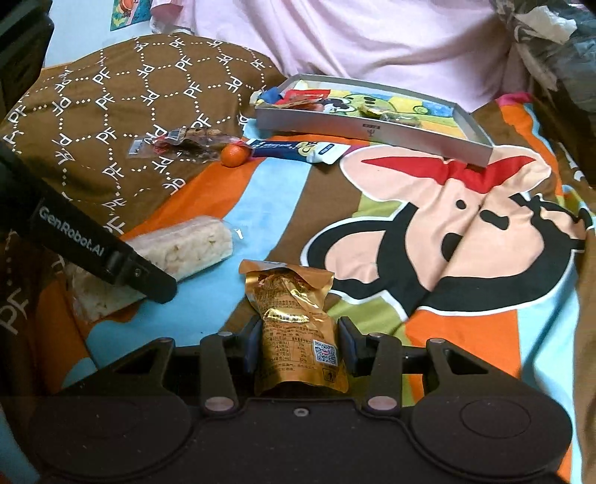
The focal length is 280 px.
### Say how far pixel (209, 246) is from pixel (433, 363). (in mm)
170mm

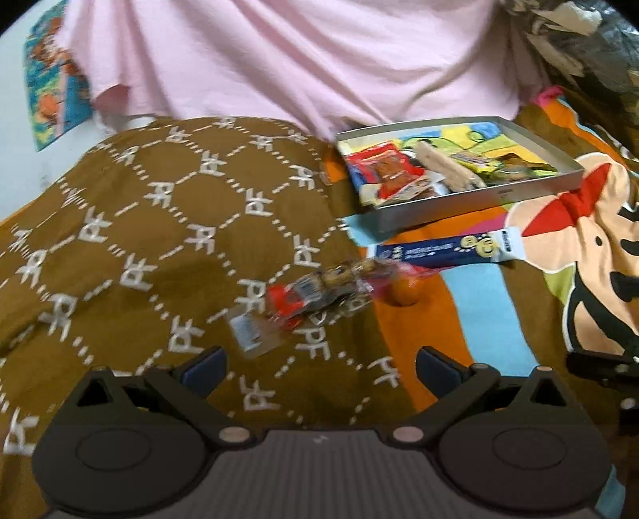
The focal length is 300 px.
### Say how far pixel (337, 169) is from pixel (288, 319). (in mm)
259mm

